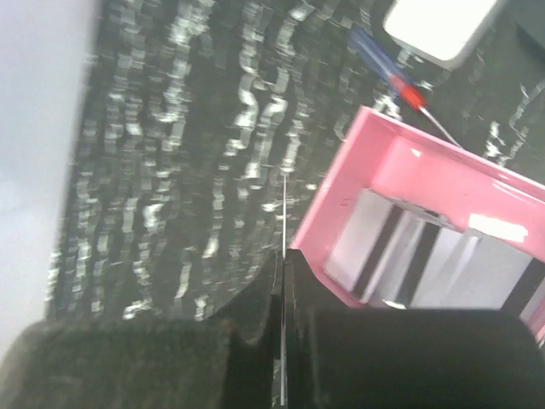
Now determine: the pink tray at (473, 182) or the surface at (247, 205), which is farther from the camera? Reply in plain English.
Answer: Comparing the pink tray at (473, 182) with the surface at (247, 205), the object at greater depth is the surface at (247, 205).
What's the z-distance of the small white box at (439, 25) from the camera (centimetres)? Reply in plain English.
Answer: The image puts the small white box at (439, 25) at a depth of 28.9 cm.
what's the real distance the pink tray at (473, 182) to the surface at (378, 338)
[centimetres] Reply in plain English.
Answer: The Euclidean distance from the pink tray at (473, 182) to the surface at (378, 338) measures 28.7 cm.
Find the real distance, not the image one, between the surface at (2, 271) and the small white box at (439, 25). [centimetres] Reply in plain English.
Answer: The straight-line distance between the surface at (2, 271) and the small white box at (439, 25) is 78.2 cm.
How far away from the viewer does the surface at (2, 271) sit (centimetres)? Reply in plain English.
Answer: The surface at (2, 271) is at a depth of 68.3 cm.
